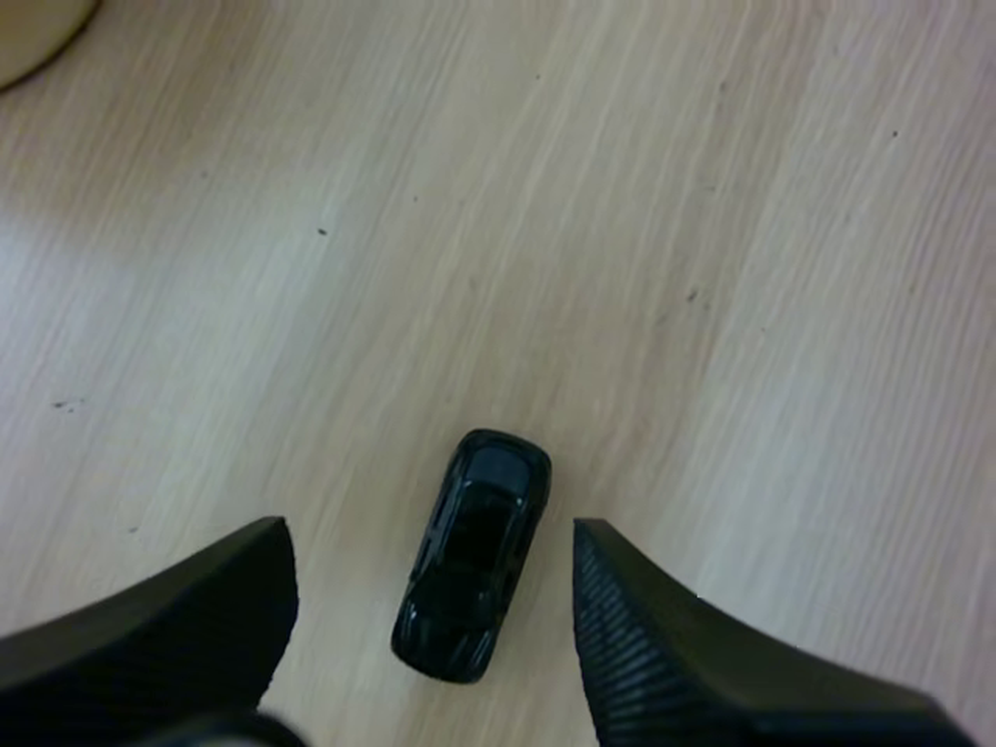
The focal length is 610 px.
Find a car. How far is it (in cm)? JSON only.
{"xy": [475, 554], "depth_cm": 15.4}
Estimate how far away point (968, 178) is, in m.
0.178
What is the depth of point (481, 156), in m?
0.184
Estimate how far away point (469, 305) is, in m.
0.179
